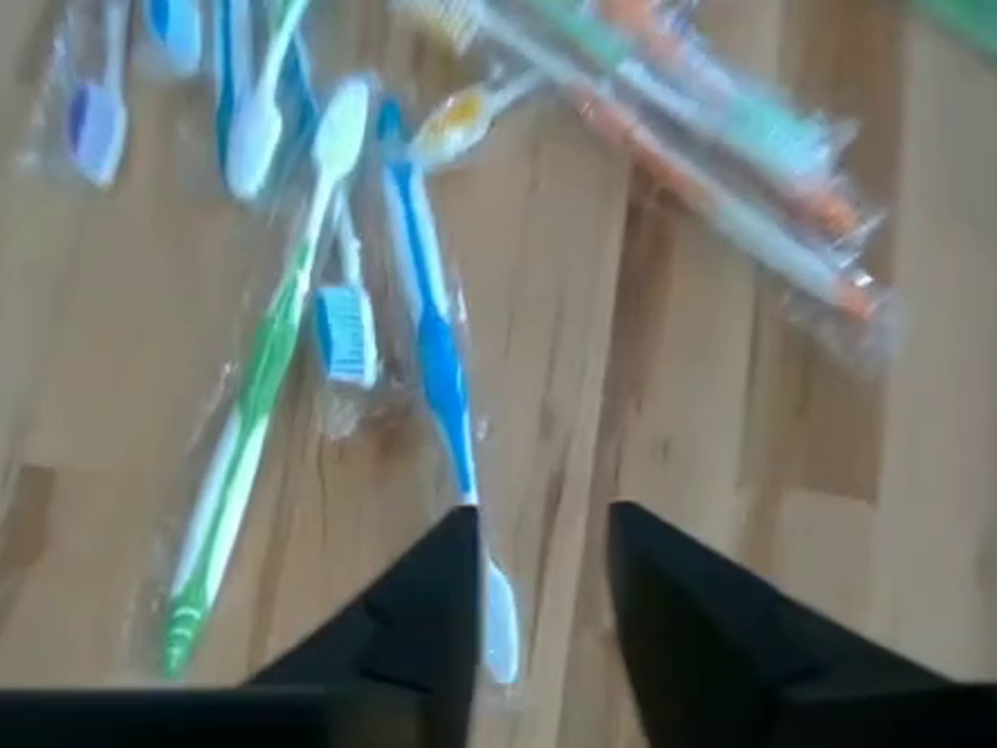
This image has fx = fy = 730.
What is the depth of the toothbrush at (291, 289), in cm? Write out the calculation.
Real size ≈ 18.7 cm
Edge pixels: (165, 673), (360, 82)
Size in the image = √((360 − 165)² + (673 − 82)²) = 622 px
Depth = focal length × real size ÷ size in the image = 730 × 18.7 ÷ 622 = 21.9 cm
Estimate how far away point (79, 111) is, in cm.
23.4
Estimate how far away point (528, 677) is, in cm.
21.1
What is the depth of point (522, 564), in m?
0.217
